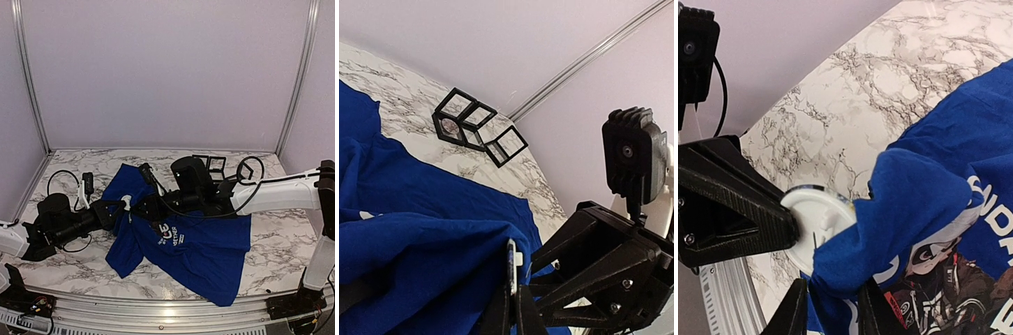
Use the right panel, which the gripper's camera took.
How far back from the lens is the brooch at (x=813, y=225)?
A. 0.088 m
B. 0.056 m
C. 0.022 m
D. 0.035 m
A.
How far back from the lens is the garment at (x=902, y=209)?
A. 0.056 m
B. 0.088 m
B.
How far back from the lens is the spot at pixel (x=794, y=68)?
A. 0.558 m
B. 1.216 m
A.
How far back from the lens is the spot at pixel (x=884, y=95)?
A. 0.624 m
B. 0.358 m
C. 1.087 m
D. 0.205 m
B.
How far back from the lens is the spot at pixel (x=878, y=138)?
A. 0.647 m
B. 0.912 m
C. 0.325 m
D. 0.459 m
C.
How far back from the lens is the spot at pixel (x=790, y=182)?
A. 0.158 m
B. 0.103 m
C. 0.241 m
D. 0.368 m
D.
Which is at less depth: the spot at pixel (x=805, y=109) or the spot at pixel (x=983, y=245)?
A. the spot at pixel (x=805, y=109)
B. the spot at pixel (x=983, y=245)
B.
